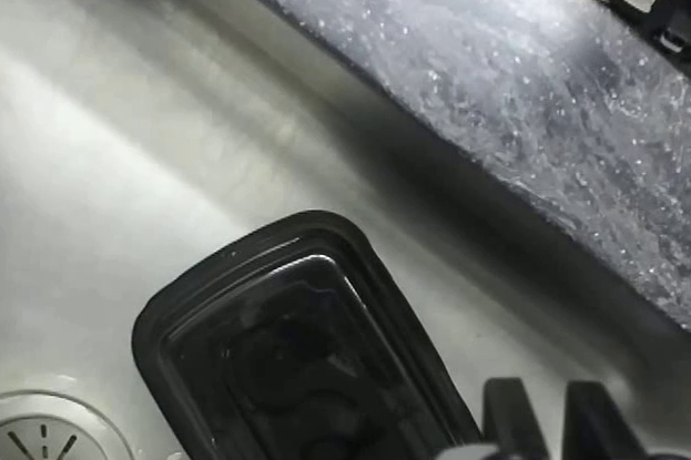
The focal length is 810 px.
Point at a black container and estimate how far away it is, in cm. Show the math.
Location: (291, 367)
Endpoints: (181, 442), (410, 309)
Span in the image = sqrt((410 - 181)**2 + (442 - 309)**2) = 265 px
True span ~ 15.4 cm
Depth = focal length * true span / span in the image = 810 * 15.4 / 265 = 47.1 cm
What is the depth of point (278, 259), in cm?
45.2
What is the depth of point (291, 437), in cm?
46.6
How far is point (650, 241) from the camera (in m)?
0.361
